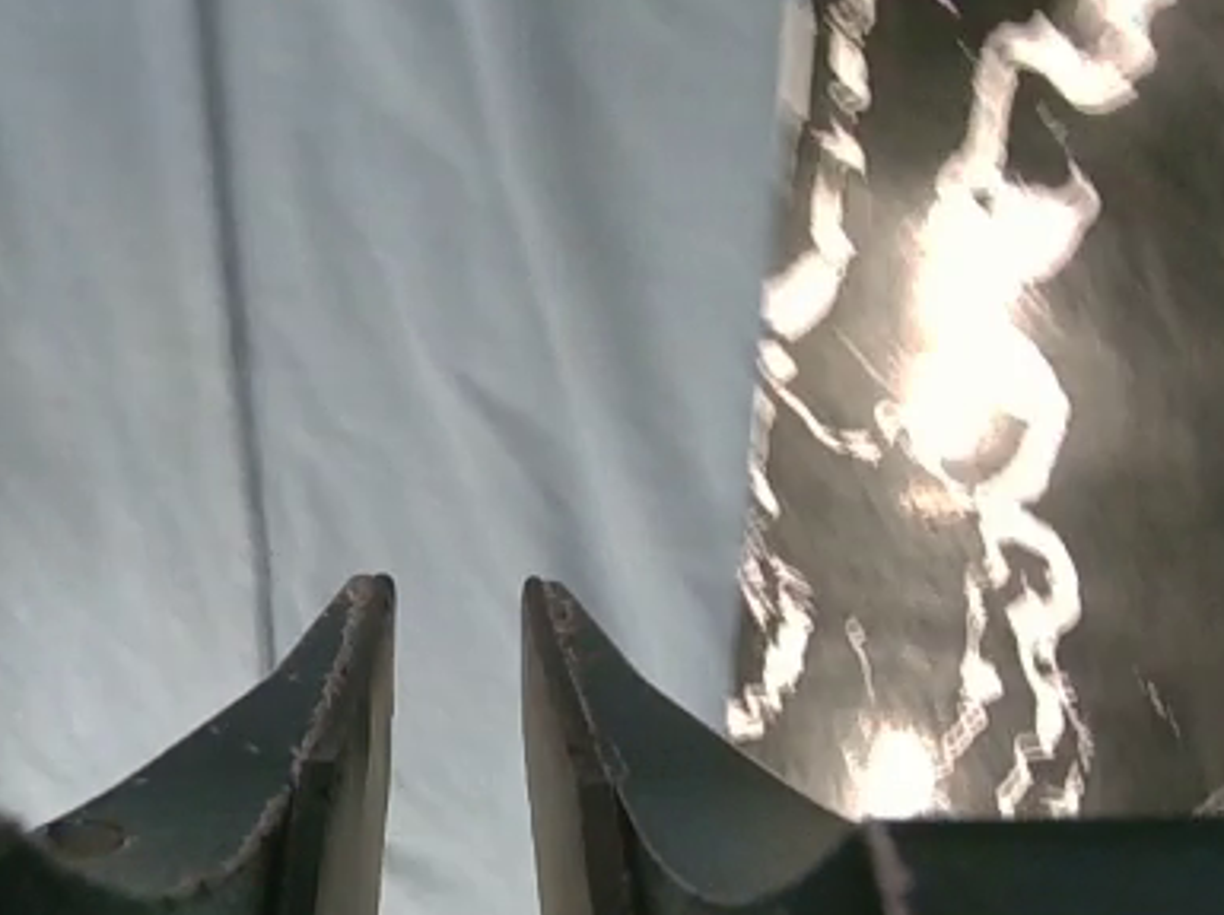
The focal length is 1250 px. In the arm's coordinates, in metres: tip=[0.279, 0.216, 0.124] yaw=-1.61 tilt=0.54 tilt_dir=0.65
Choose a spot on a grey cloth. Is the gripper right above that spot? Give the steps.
Grey cloth: at (259, 49)
Going straight down, the gripper lands at: (665, 296)
Offset right in the picture ~ -0.084 m
Offset up in the picture ~ 0.043 m
Picture right, in the arm's axes = (cos(yaw), sin(yaw)) = (cos(-1.61), sin(-1.61)) = (-0.039, -0.999)
Picture up, in the arm's axes = (-sin(yaw), cos(yaw)) = (0.999, -0.039)
Move = offset right * picture right + offset up * picture up = -0.084 * (-0.039, -0.999) + 0.043 * (0.999, -0.039) = (0.046, 0.082) m
New position = tip + move = (0.279, 0.216) + (0.046, 0.082) = (0.325, 0.298) m
Length of the move = sqrt(0.046**2 + 0.082**2) = 0.094 m
Lined up (within 0.02 m)? 0.094 >= 0.02, so no
